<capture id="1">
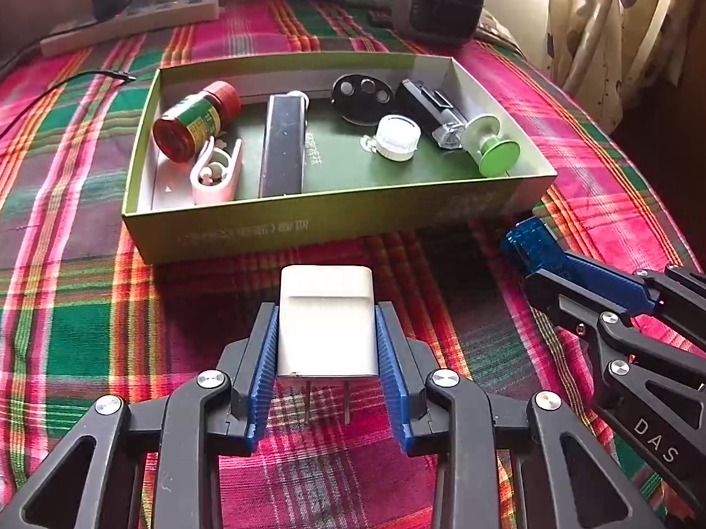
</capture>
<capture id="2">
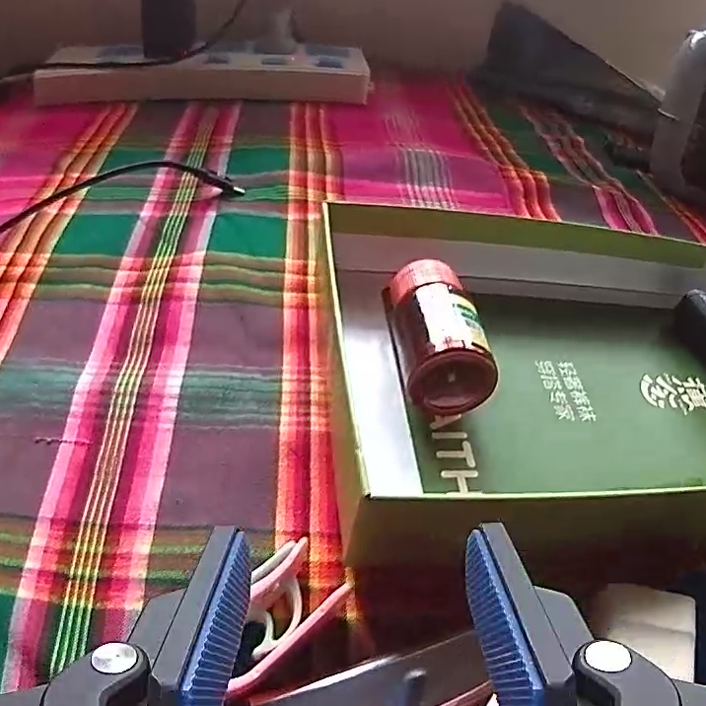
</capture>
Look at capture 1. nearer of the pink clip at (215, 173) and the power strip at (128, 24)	pink clip
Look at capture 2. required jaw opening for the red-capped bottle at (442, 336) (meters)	0.030
